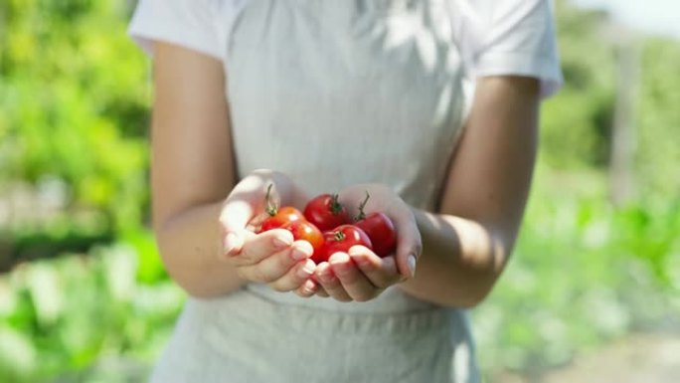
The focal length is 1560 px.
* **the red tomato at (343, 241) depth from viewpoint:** 144.5 centimetres
